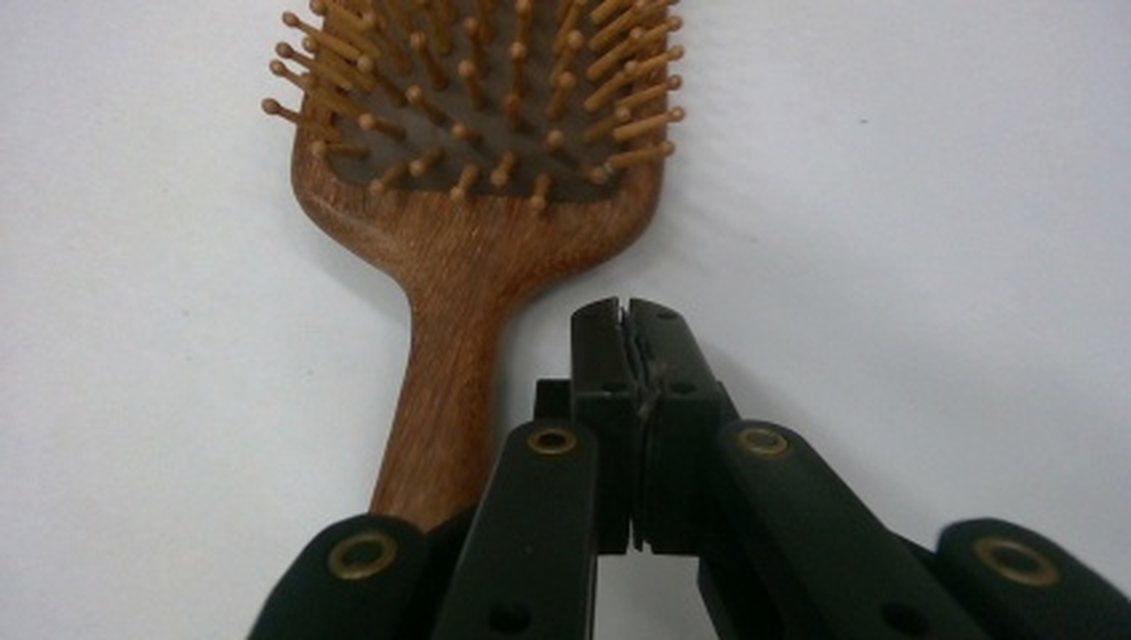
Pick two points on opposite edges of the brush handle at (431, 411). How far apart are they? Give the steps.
Actual size ~ 1.7 cm
Endpoints: (398, 405), (489, 424)
Size in the image = sqrt((489 - 398)**2 + (424 - 405)**2) = 93 px
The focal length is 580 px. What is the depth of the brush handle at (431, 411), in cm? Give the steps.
Depth = focal length * actual size / size in the image = 580 * 1.7 / 93 = 10.6 cm
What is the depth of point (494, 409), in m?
0.12
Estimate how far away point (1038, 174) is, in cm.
14.8
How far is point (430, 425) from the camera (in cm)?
10.7
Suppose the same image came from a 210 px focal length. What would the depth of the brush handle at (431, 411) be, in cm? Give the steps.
Depth = focal length * actual size / size in the image = 210 * 1.7 / 93 = 3.8 cm
